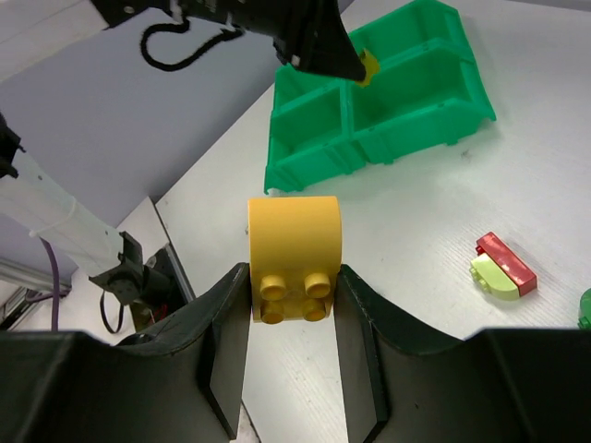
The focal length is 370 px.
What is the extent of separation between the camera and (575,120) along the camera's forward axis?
42.5cm

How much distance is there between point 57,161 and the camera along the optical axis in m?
0.71

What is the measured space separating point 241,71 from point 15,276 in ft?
2.13

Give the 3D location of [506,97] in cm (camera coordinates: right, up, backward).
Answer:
(29.0, 16.6, -48.8)

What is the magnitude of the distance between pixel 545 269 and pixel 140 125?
2.398 ft

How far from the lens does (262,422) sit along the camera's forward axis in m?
0.45

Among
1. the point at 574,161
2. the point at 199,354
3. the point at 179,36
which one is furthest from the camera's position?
the point at 179,36

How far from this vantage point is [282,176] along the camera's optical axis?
22.30 inches

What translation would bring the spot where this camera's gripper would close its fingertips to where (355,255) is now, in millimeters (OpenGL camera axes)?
(86, -27, -344)

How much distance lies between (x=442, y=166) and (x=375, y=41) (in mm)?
265

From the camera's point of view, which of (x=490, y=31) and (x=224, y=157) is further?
(x=224, y=157)

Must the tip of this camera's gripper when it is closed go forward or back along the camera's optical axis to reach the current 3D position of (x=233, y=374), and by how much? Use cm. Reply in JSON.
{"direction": "back", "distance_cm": 4.4}

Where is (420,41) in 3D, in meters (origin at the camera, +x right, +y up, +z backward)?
(0.213, 0.297, -0.599)

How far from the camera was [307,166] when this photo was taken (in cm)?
54.8

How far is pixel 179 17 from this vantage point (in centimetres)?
32.2

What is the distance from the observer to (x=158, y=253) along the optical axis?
71.2cm

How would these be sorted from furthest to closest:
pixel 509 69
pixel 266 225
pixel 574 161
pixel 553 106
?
pixel 509 69 > pixel 553 106 > pixel 574 161 > pixel 266 225

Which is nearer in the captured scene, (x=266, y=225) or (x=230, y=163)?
(x=266, y=225)

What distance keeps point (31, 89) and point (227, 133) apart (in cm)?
36.2

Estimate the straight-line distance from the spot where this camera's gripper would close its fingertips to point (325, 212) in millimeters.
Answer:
36

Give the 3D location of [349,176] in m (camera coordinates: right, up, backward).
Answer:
(0.089, 0.066, -0.564)

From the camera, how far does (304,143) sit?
64.6 cm

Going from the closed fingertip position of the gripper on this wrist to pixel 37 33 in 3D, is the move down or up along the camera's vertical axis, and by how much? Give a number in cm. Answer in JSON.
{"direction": "up", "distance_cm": 17.8}

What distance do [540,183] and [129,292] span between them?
0.58 meters

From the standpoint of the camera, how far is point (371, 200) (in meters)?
0.52

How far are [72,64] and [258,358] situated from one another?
0.59 meters

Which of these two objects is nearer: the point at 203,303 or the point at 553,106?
the point at 203,303
